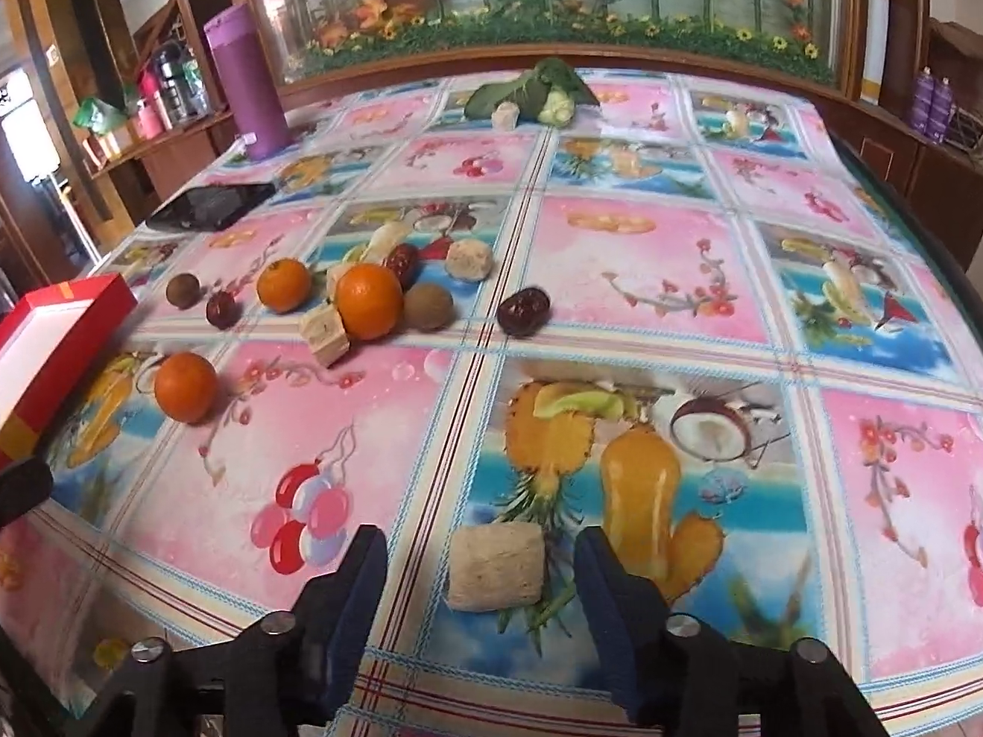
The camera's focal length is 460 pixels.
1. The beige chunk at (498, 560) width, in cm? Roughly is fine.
~3 cm
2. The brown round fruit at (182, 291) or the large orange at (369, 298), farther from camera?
The brown round fruit
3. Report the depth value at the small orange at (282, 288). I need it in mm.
~223 mm
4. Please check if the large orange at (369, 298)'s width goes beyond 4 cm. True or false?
False
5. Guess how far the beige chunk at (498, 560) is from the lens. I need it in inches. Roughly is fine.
~5 in
